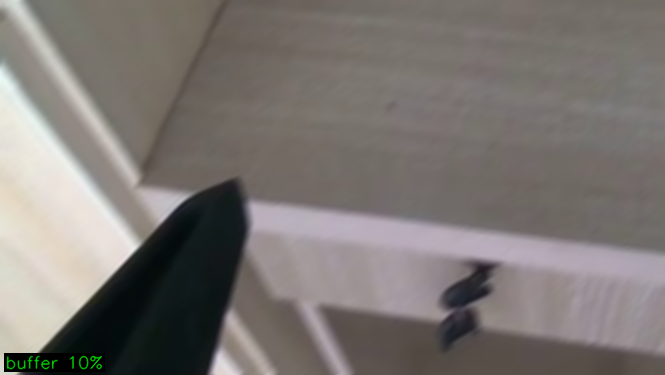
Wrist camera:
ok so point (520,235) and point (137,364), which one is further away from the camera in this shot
Point (520,235)
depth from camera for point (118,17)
Approximately 380 millimetres
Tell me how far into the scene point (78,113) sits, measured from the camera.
Approximately 371 millimetres
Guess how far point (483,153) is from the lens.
Approximately 379 millimetres
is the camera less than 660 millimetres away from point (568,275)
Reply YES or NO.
YES
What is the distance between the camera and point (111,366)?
Approximately 94 millimetres
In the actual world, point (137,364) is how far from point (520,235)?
Approximately 280 millimetres
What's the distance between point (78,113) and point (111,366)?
Approximately 295 millimetres
